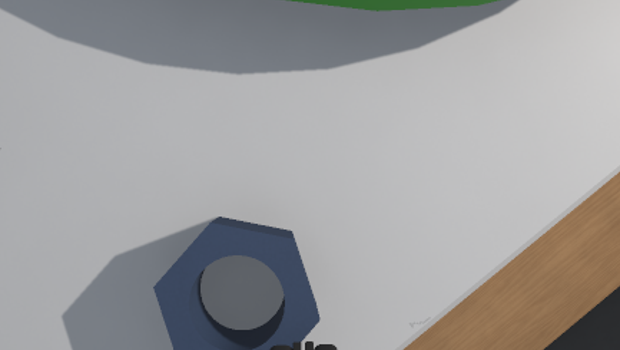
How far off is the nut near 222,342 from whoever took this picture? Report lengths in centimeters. 13.0cm
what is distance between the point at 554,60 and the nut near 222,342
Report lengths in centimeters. 10.7cm
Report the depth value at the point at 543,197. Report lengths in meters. 0.145m
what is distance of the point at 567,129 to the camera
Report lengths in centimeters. 14.5cm
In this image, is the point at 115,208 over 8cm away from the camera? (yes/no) yes
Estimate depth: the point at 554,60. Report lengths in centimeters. 14.5cm
